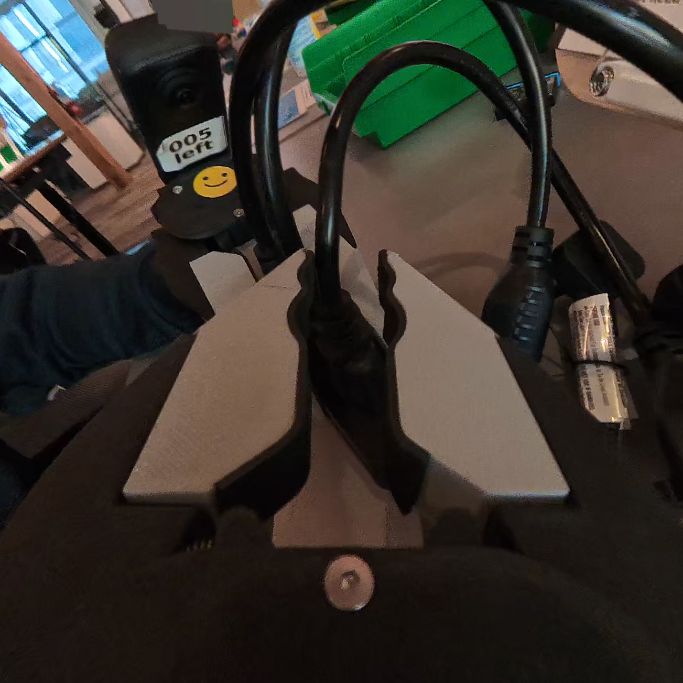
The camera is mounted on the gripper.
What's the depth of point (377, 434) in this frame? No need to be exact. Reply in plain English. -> Looks like 17cm.
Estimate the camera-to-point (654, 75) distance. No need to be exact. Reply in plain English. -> It's 9cm away.
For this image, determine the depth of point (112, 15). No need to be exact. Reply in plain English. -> Roughly 445cm from the viewpoint.
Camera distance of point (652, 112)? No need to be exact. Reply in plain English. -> 15cm from the camera.
